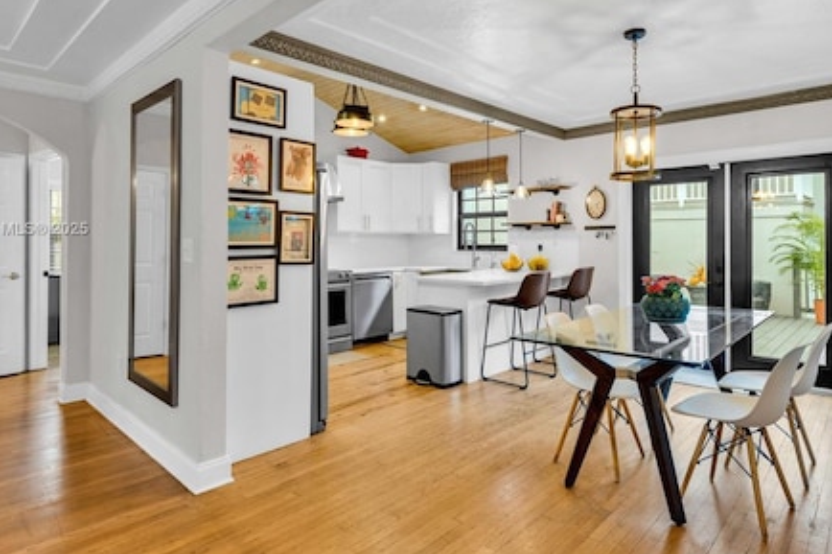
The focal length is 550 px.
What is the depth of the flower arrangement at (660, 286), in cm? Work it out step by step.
Edges: (641, 285), (686, 285)
Physical size ≈ 26.6 cm
Size in the image = 686 - 641 = 45 px
Distance from the camera = focal length * physical size / size in the image = 550 * 26.6 / 45 = 325.1 cm
